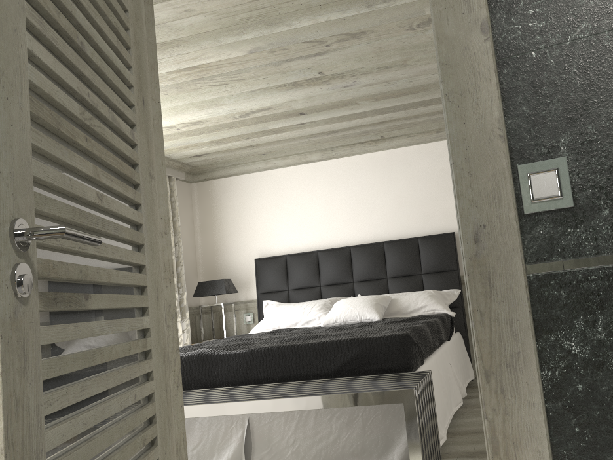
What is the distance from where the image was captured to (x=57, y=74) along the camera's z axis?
1.37 meters

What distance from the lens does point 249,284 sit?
7.10 m

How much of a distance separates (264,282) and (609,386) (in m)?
5.71

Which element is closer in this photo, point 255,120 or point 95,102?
point 95,102

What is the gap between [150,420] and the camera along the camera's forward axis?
1.84 metres

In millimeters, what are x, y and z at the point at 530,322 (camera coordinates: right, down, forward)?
(563, 234, 1384)

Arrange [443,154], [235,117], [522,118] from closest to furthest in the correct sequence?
[522,118] < [235,117] < [443,154]

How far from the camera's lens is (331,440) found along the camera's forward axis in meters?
3.54

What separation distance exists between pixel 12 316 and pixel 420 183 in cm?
571

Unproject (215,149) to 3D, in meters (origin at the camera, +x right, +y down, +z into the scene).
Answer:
(-0.97, -0.88, 6.37)

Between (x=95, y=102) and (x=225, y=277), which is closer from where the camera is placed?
(x=95, y=102)

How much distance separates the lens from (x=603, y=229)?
4.34 ft

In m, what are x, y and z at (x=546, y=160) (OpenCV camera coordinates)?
(0.61, -0.18, 1.39)

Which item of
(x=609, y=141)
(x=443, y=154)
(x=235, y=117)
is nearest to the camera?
(x=609, y=141)

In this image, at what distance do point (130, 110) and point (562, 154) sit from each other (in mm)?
1321

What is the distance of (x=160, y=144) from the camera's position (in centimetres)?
223

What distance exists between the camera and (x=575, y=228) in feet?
4.44

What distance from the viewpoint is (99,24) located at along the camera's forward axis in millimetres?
1687

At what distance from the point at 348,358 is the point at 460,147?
91.6 inches

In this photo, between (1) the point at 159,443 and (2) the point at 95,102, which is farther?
(1) the point at 159,443

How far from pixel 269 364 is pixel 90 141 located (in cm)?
254

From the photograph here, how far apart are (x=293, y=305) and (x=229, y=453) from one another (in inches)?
104

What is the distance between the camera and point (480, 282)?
1.45 metres
